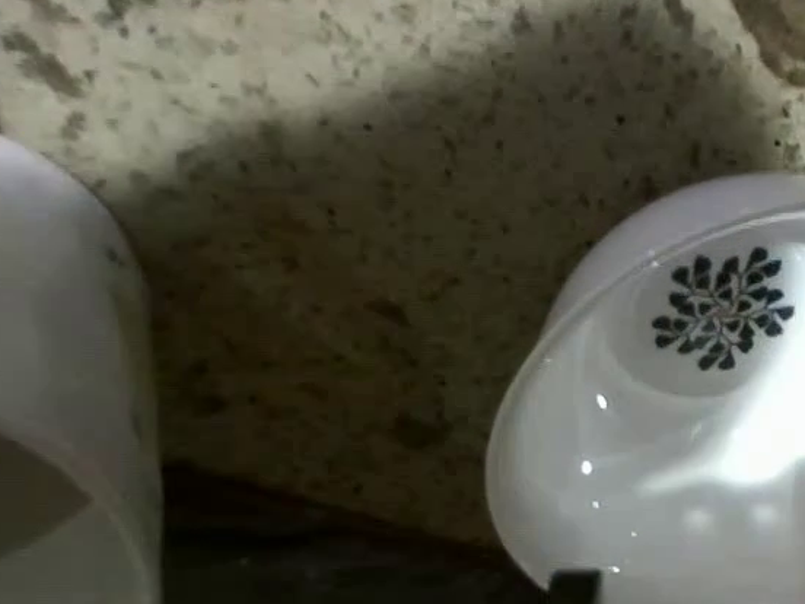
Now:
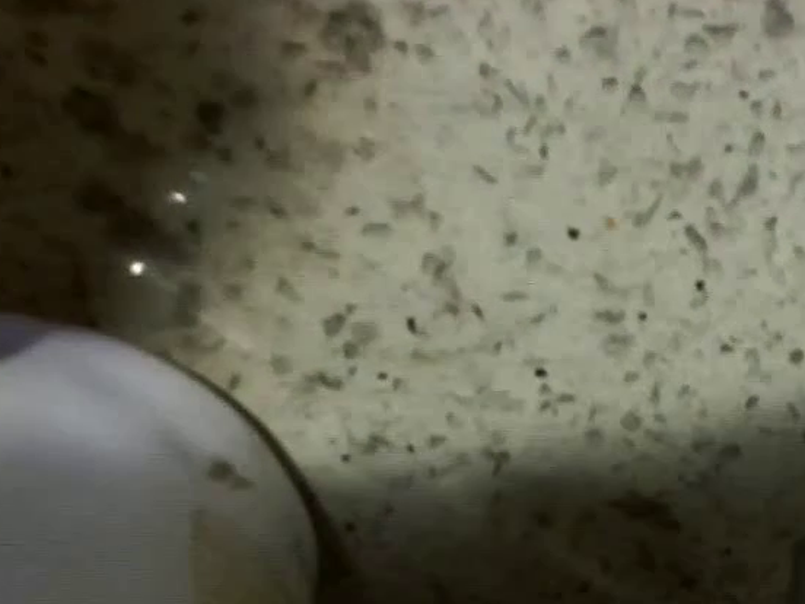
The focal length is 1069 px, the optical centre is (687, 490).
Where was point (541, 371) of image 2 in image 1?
[332, 211]
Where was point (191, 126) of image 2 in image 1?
[104, 8]
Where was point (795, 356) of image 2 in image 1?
[504, 228]
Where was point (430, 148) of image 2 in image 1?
[278, 56]
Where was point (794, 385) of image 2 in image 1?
[500, 246]
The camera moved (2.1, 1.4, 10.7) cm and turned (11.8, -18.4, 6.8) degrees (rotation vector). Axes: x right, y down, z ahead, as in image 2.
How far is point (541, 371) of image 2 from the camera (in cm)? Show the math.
In image 1: (332, 211)
Lens distortion: small
Corrected for the turn = (332, 211) rotated by (-11.8, 18.4, -6.8) degrees = (677, 468)
Disparity in x = 677 - 541 = 136 px
Pixels from centre = 677 - 687 = -10 px
Depth = (focal length * move right - pixels from centre * move ahead) / disparity = (1069 * 2.1 - (-10) * 10.7) / 136 = (2244.9 - (-107)) / 136 = 2351.9 / 136 = 17.3 cm
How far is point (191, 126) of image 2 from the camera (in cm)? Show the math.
In image 1: (104, 8)
Lens distortion: small
Corrected for the turn = (104, 8) rotated by (-11.8, 18.4, -6.8) degrees = (484, 332)
Disparity in x = 484 - 191 = 293 px
Pixels from centre = 484 - 687 = -203 px
Depth = (focal length * move right - pixels from centre * move ahead) / disparity = (1069 * 2.1 - (-203) * 10.7) / 293 = (2244.9 - (-2172.1)) / 293 = 4417 / 293 = 15.1 cm
